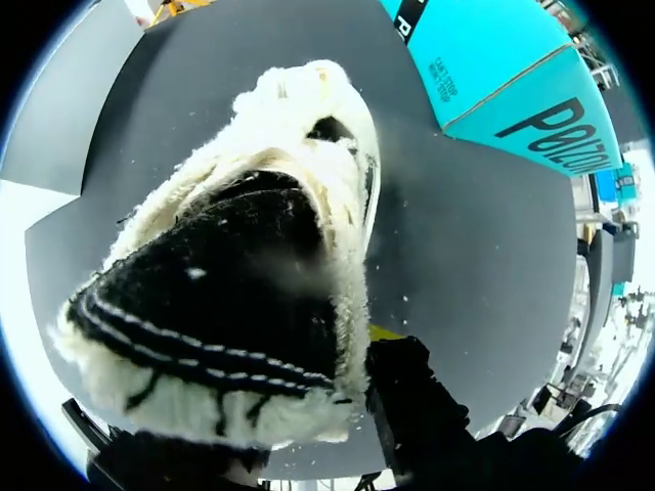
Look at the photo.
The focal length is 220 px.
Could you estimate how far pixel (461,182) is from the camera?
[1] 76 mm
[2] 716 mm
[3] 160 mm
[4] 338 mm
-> 3
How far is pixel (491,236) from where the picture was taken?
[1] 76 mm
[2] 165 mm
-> 2
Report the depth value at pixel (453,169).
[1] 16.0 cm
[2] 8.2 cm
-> 1
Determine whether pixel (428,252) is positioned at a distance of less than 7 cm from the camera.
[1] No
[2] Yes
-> 1
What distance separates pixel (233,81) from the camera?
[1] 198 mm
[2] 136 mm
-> 2
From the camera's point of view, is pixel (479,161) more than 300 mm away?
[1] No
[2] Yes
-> 1
